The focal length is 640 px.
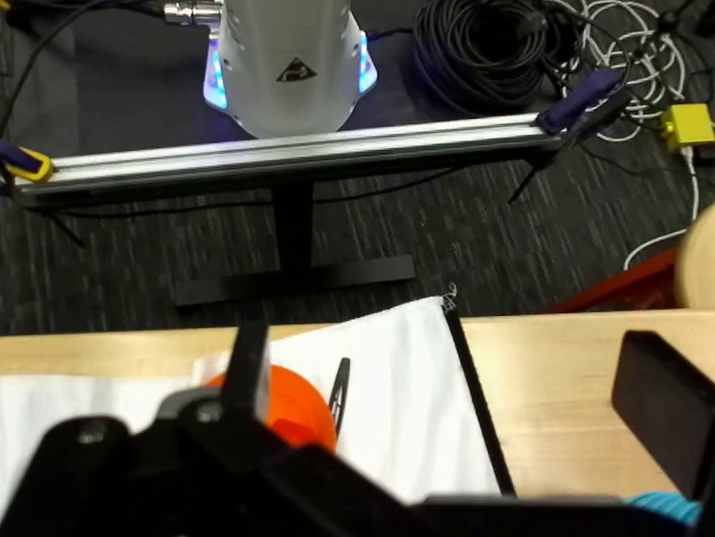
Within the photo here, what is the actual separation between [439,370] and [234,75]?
323mm

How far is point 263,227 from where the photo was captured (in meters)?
1.54

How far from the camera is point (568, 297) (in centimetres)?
158.6

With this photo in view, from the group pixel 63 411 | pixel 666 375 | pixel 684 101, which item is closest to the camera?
pixel 666 375

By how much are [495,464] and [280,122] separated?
1.212ft

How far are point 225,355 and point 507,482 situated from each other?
25.8cm

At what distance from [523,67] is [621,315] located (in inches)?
10.17

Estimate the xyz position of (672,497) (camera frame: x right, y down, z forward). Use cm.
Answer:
(19.6, 14.3, 40.3)

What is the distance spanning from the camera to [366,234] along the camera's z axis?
1.58 meters

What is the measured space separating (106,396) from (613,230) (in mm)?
1432

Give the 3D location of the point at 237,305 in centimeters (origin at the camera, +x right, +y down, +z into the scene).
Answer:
(-28.6, 8.9, 150.3)

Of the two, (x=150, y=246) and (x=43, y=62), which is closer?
(x=43, y=62)

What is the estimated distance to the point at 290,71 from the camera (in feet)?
1.80

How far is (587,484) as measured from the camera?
53.3cm

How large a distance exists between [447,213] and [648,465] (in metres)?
1.12

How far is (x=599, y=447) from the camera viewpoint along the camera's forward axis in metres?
0.54

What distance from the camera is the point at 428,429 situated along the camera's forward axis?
0.54 meters

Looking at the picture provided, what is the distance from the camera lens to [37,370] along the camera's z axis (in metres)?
0.53

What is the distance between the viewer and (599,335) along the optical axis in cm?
57.4

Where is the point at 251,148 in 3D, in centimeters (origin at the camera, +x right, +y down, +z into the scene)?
(-10.6, -12.0, 63.6)

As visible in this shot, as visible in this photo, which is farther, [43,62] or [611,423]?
[43,62]

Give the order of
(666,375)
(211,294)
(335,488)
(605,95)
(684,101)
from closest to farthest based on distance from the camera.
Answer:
(335,488) → (666,375) → (605,95) → (211,294) → (684,101)
